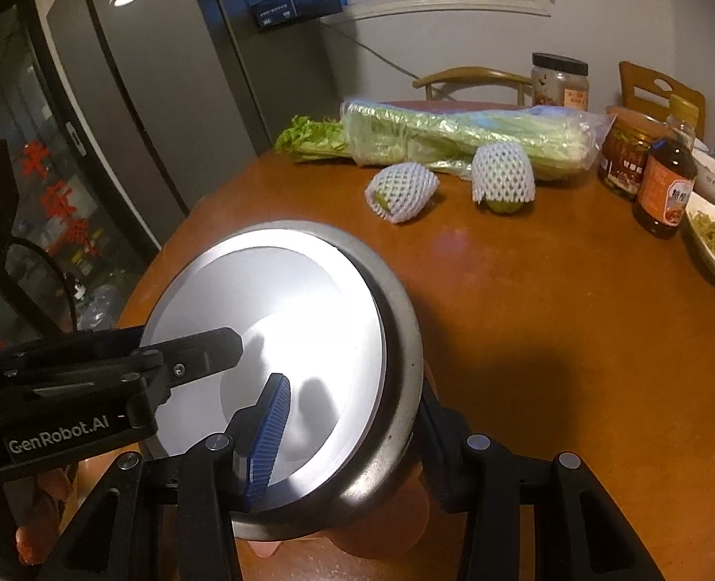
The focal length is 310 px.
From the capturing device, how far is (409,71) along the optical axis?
1.05 m

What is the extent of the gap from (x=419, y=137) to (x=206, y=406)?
12.29 inches

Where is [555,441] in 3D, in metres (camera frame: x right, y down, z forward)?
(0.115, 0.085, 0.139)

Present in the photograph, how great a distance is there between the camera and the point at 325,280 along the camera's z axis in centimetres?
12.1

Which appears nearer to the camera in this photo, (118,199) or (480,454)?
(480,454)

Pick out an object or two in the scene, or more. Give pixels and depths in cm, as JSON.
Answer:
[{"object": "grey bowl", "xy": [397, 359], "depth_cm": 10.3}]

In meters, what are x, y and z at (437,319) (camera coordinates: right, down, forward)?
(0.056, 0.020, 0.214)

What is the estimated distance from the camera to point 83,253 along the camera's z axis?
1129 mm

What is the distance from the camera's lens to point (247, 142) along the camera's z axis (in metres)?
0.78

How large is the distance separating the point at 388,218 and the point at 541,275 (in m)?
0.15

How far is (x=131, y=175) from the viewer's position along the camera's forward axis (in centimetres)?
104.1

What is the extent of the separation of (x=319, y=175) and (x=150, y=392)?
369 millimetres

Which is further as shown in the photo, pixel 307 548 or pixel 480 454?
pixel 307 548

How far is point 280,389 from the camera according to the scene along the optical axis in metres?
0.11

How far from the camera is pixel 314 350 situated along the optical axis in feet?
0.45

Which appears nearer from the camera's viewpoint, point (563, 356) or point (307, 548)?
point (307, 548)

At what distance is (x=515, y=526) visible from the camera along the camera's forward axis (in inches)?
1.74

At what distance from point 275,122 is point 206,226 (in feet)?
2.13
